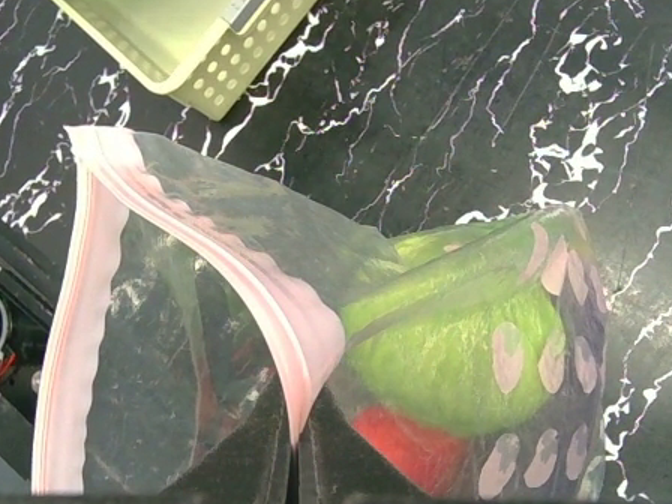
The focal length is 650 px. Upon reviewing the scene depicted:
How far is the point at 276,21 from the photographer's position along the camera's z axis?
469 millimetres

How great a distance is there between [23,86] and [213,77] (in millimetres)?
230

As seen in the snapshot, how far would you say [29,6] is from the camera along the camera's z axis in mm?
590

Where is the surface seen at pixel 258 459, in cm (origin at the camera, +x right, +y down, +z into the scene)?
(-1.1, 3.0, 9.2)

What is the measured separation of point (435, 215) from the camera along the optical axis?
44.2 cm

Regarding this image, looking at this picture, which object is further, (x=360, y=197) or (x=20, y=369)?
(x=20, y=369)

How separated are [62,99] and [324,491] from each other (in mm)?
559

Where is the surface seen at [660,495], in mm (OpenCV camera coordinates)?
(187, 141, 373)

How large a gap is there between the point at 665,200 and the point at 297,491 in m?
0.381

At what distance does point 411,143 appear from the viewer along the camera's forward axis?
17.94 inches

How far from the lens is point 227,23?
419 mm

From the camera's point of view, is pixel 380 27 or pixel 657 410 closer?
pixel 657 410

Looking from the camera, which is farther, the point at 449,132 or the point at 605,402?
the point at 449,132

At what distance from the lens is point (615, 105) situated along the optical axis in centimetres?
41.8

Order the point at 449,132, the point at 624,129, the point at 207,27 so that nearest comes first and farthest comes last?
the point at 624,129 → the point at 449,132 → the point at 207,27

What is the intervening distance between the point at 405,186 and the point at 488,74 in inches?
3.60

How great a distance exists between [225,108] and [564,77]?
23.8 centimetres

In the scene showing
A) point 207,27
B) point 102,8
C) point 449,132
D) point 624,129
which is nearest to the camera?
point 624,129

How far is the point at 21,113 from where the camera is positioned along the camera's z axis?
573mm

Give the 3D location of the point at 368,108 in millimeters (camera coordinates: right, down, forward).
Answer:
(22, -100, 470)

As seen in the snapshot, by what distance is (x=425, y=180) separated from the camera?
44.8 centimetres

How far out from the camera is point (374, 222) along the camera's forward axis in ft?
1.486

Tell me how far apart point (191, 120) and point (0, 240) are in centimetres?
20.8
